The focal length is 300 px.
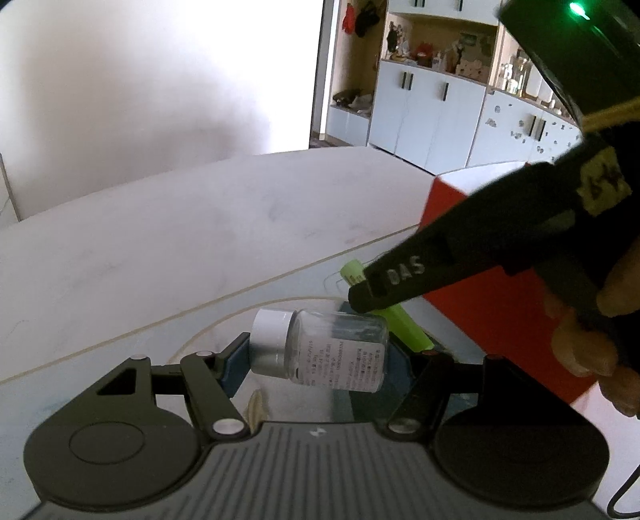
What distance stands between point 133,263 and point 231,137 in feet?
3.26

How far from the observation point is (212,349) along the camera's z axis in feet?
0.66

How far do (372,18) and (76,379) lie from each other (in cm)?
318.8

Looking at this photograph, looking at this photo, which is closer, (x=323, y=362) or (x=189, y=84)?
(x=323, y=362)

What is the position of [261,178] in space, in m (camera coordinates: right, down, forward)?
(-0.082, -0.129, 0.418)

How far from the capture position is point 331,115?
2.76 metres

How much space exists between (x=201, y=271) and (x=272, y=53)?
3.563 feet

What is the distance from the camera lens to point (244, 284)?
25.4cm

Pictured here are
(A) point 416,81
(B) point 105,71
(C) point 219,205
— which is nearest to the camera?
(C) point 219,205

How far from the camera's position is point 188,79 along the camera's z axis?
2.760 ft

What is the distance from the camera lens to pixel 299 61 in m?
1.03

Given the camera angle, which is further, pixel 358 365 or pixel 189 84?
pixel 189 84

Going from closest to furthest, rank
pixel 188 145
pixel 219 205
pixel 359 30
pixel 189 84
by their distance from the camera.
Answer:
pixel 219 205, pixel 189 84, pixel 188 145, pixel 359 30

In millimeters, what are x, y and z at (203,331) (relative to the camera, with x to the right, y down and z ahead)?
(-87, 48, 211)

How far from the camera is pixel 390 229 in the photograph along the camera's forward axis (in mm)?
350

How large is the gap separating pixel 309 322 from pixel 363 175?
0.38m

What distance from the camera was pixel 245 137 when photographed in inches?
44.14

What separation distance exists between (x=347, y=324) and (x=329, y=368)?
2.2 centimetres

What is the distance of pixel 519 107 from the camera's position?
4.325ft

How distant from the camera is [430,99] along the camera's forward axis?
5.983 feet

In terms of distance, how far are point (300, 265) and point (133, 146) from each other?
0.98 meters

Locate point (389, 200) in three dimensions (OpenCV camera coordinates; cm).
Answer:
(10.1, -9.5, 41.0)

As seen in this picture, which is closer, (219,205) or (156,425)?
(156,425)
